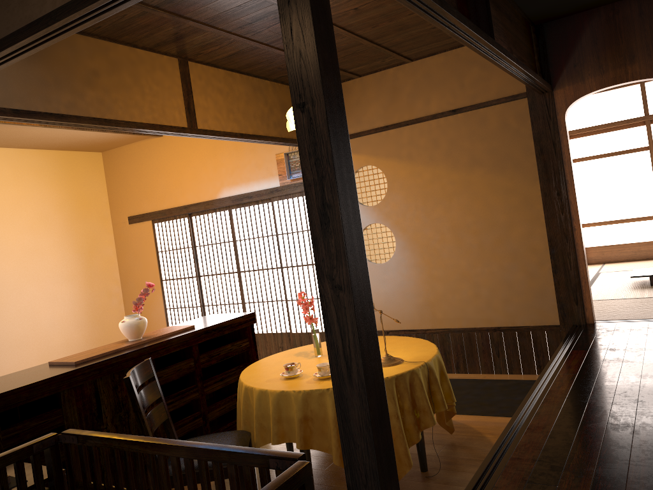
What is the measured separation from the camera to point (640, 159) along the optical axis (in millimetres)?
11835

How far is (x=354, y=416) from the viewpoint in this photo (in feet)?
4.99

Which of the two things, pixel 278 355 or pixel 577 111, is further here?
pixel 577 111

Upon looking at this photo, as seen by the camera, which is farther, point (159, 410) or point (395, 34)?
point (395, 34)

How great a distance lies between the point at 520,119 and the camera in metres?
4.97

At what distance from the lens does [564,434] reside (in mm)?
2671

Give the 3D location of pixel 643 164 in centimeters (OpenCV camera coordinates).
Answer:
(663, -133, 1181)

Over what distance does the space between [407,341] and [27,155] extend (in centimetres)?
547

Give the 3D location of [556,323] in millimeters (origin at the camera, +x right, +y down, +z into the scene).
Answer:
(2011, 832, 4944)

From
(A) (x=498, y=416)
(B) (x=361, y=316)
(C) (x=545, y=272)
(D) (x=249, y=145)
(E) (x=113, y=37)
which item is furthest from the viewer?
(D) (x=249, y=145)

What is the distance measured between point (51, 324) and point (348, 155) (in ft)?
21.5

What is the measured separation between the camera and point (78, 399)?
10.6 feet

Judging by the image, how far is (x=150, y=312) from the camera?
25.0 ft

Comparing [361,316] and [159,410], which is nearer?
[361,316]

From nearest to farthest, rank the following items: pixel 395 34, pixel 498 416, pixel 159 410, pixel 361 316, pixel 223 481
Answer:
1. pixel 361 316
2. pixel 223 481
3. pixel 159 410
4. pixel 498 416
5. pixel 395 34

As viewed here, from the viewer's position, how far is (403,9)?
4.08 m

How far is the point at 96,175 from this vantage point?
25.5ft

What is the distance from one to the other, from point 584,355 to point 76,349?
19.7 ft

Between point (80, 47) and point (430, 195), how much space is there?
129 inches

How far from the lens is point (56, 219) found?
7.20m

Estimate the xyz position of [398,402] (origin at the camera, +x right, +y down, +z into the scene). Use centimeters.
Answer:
(40, 97, 316)

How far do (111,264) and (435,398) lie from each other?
577 cm

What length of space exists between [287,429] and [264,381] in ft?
1.18
